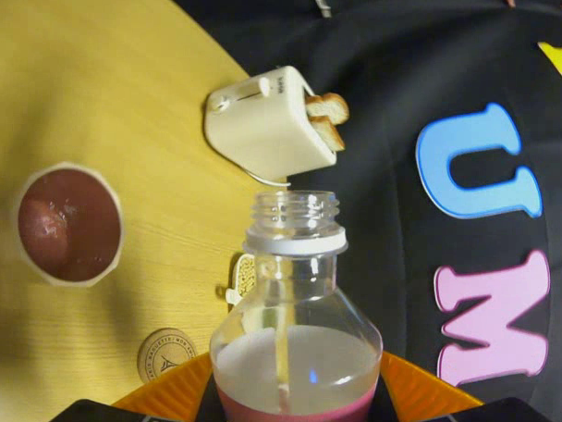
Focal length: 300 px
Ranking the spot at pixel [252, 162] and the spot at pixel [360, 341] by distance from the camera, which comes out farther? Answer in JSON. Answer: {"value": "spot at pixel [252, 162]"}
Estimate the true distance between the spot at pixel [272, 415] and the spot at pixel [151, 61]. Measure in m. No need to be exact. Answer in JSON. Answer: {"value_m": 0.51}
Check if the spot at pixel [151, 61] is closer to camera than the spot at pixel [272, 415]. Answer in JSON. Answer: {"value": false}
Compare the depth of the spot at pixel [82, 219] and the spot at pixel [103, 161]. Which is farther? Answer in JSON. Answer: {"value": "spot at pixel [103, 161]"}
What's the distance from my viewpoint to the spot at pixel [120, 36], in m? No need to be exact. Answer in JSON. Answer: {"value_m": 0.34}
